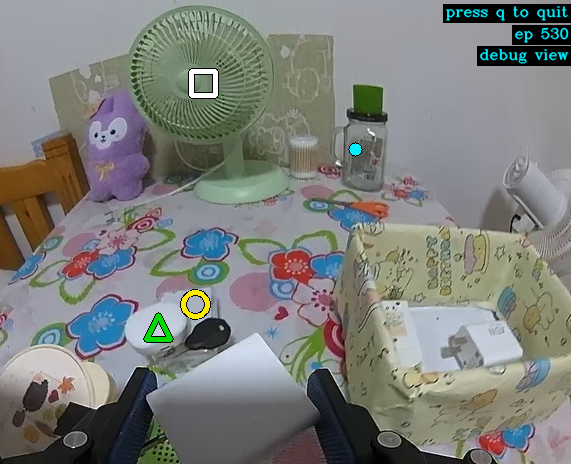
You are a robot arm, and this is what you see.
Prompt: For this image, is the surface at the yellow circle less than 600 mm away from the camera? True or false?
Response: True

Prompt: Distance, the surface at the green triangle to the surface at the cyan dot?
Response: About 442 mm

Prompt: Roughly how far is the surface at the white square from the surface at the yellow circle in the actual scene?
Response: About 291 mm

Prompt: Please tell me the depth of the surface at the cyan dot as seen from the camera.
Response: About 550 mm

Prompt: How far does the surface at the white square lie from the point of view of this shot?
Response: About 398 mm

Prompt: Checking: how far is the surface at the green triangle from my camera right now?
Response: About 239 mm

